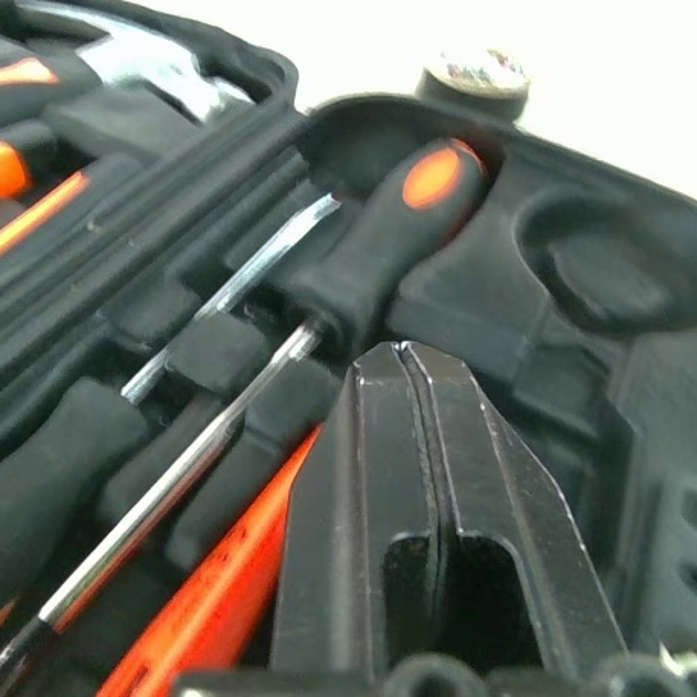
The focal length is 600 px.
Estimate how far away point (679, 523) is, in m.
0.10
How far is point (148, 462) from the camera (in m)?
0.11
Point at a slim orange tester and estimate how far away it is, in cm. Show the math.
Position in the image: (224, 577)
Edges: (205, 558), (266, 609)
Apparent size = √((266 - 205)² + (609 - 558)²) = 80 px
Physical size ≈ 1.3 cm
Distance = focal length · physical size / apparent size = 600 · 1.3 / 80 = 9.8 cm
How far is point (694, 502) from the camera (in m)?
0.10
